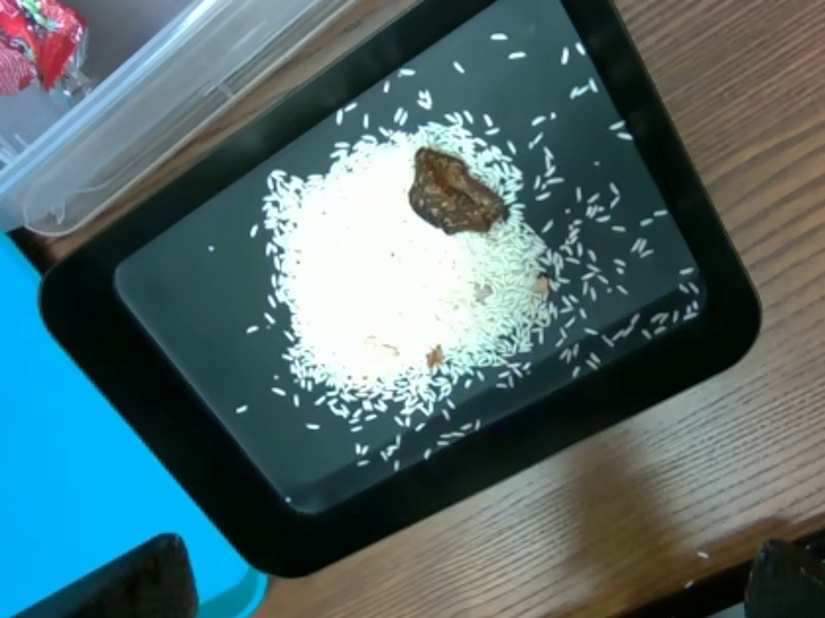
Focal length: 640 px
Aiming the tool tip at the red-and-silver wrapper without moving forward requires 16.1 centimetres to the left and 7.6 centimetres up.
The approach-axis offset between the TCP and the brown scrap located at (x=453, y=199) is 21.3 centimetres.
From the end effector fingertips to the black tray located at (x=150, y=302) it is 27.7 centimetres.
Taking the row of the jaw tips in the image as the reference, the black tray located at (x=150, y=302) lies above it.
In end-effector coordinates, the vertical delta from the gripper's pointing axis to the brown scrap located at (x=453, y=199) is 0.9 centimetres up.
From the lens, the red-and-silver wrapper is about 22.9 centimetres away.
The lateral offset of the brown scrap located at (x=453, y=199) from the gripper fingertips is 0.7 centimetres to the left.
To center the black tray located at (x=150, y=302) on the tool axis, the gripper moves 15.9 centimetres to the left and 4.4 centimetres down.
